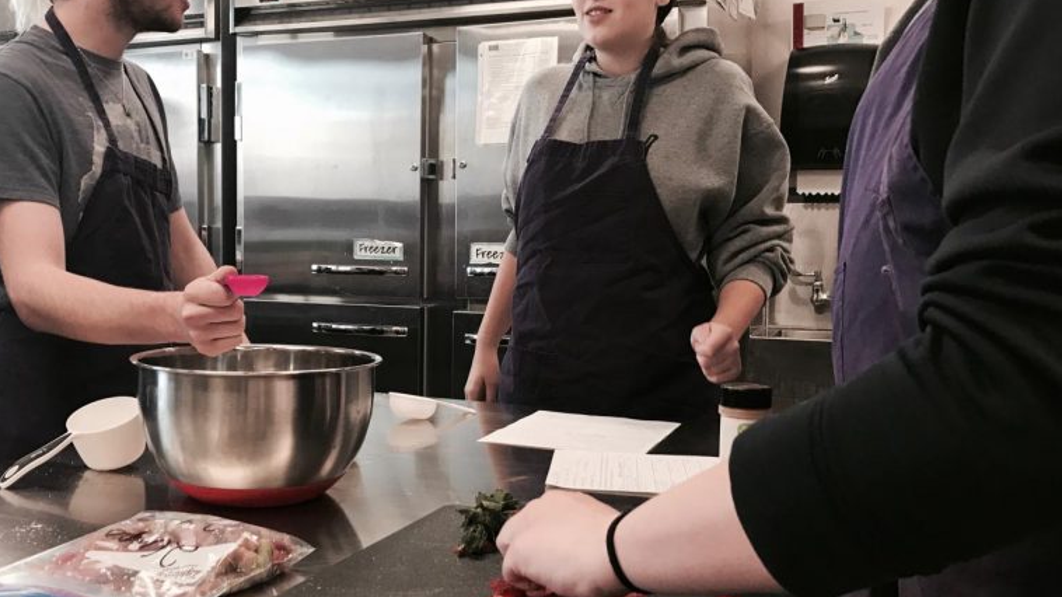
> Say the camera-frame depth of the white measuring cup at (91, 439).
1.70 m
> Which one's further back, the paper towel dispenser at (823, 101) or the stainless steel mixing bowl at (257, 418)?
the paper towel dispenser
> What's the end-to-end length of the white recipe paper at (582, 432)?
0.27 m
